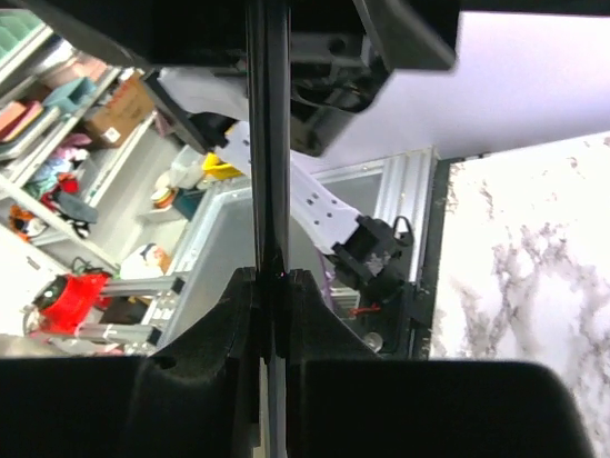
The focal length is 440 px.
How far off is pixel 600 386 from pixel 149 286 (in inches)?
32.08

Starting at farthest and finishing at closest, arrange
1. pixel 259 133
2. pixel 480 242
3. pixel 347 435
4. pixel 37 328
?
1. pixel 37 328
2. pixel 480 242
3. pixel 259 133
4. pixel 347 435

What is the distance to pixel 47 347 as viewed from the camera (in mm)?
1038

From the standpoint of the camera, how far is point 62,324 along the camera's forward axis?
987 millimetres

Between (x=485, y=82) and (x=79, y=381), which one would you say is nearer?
(x=79, y=381)

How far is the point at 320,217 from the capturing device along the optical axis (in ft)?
1.789

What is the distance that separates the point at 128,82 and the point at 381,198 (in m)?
1.941

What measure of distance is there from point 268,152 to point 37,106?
7.283 ft

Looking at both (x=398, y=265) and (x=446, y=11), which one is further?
(x=398, y=265)

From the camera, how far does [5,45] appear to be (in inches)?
74.20

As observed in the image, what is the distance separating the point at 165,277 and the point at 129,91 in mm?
1673

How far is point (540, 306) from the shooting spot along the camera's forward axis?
531mm

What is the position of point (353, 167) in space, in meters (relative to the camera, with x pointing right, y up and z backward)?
(0.098, 0.124, -0.877)

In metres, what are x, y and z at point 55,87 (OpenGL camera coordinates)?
(-1.204, 0.682, -2.049)

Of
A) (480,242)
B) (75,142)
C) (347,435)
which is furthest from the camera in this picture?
(75,142)

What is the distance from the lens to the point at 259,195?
10.7 cm

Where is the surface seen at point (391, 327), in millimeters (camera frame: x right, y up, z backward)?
(120, -136, -609)

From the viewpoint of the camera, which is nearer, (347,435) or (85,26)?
(347,435)

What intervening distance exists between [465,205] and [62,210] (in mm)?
1793

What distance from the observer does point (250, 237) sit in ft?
2.986

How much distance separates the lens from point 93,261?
6.803 ft

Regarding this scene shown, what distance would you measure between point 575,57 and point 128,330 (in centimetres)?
91.1

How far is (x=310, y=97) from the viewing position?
0.900 feet
